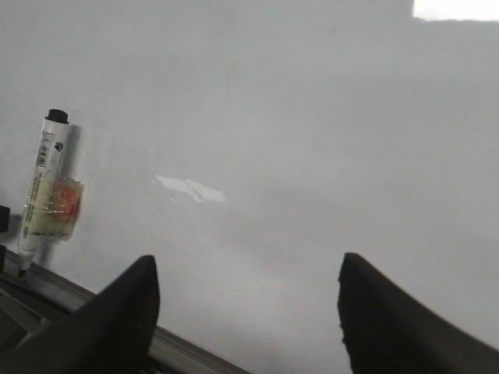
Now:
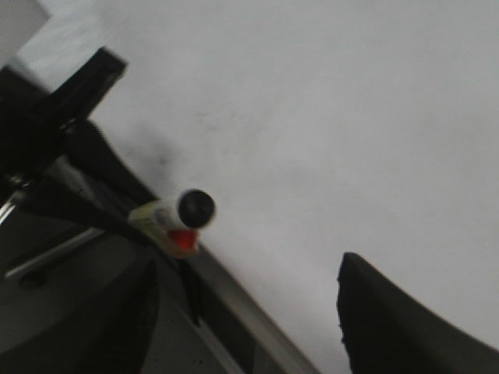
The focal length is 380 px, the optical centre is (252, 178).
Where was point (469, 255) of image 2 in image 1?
[298, 175]
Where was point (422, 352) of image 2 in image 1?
on the gripper
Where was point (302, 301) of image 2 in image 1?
[185, 291]
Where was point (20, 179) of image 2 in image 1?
moved
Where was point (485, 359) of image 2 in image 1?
on the gripper
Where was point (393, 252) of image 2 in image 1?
[240, 203]
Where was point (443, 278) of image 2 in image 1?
[286, 206]
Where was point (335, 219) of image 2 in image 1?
[184, 197]
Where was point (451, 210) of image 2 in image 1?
[269, 143]
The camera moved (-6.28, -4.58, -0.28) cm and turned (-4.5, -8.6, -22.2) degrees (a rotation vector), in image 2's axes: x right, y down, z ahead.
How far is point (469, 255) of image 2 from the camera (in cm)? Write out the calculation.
Same point in image 1: (298, 175)
Lens distortion: small
Corrected for the turn = (298, 175) rotated by (4.5, 8.6, 22.2) degrees = (360, 175)
Shift in x = 360 - 469 = -109 px
Pixels from centre = 360 - 252 = 108 px
Depth = (focal length × move right - pixels from centre × move ahead) / shift = (380 × (-6.28) - 108 × (-0.28)) / (-109) = (-2386.4 - (-30.24)) / (-109) = -2356.16 / (-109) = 21.6 cm
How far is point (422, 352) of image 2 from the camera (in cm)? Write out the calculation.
Same point in image 1: it moves with the camera, so can't triangulate
Estimated depth ≈ 6.6 cm
